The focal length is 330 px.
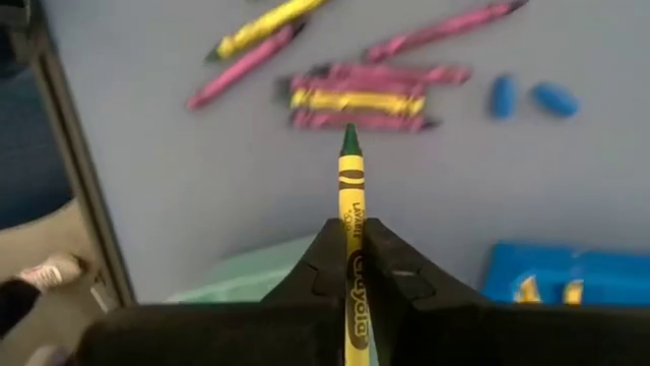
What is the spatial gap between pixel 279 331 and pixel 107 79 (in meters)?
0.247

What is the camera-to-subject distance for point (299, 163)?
22.2 cm

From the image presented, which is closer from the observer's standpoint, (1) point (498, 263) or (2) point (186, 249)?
(1) point (498, 263)

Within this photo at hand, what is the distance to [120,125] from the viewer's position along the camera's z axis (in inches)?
8.95

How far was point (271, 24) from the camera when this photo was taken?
7.50 inches

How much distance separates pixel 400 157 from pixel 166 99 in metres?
0.160

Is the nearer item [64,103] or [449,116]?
[449,116]

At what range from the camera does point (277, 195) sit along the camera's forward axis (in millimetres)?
231

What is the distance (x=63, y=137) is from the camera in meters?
0.233

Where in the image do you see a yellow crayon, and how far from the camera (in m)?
(350, 193), 0.099 m

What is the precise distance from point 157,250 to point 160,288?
1.38 inches

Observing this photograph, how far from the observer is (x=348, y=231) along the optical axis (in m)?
0.096

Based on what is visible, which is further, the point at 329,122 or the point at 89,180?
the point at 89,180

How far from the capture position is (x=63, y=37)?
0.213 m

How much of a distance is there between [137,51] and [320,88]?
122 millimetres

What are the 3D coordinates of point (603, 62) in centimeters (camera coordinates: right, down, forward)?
(15.8, -6.8, 18.5)

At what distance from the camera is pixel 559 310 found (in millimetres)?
35

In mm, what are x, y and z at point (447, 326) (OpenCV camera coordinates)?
(17, 21, 47)
